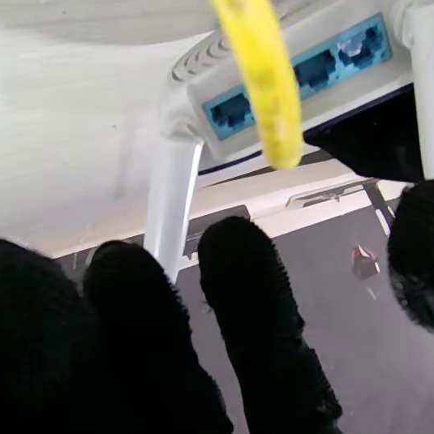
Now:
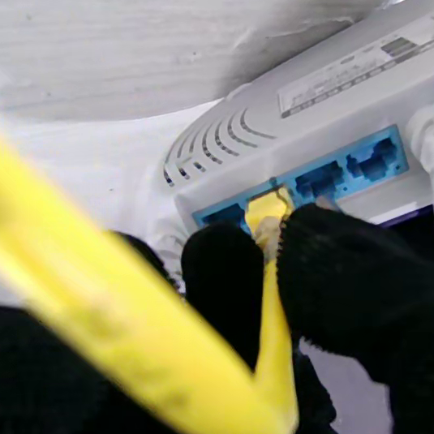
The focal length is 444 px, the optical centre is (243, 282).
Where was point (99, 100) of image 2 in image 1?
[110, 22]
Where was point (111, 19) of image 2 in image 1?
out of view
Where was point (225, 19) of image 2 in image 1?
out of view
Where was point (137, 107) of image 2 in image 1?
[143, 33]
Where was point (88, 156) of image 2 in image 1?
[96, 85]
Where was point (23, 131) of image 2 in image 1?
[40, 52]
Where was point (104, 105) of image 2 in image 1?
[114, 28]
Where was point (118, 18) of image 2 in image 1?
out of view
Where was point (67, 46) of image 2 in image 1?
out of view
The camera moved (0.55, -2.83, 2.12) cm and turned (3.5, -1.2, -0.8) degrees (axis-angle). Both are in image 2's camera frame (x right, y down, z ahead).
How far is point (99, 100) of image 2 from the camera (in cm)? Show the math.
In image 1: (110, 22)
Lens distortion: small
Corrected for the turn = (110, 22) rotated by (-3.5, 1.2, 0.8) degrees = (128, 57)
Shift in y = 57 - 100 = -43 px
Pixels from centre = 57 - 282 = -225 px
Depth = (focal length * move down - pixels from centre * move ahead) / shift = (444 * (-2.83) - (-225) * 2.12) / (-43) = (-1256.52 - (-477)) / (-43) = -779.52 / (-43) = 18.1 cm
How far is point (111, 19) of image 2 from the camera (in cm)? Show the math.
In image 1: out of view, so can't triangulate
Depth: about 13.6 cm
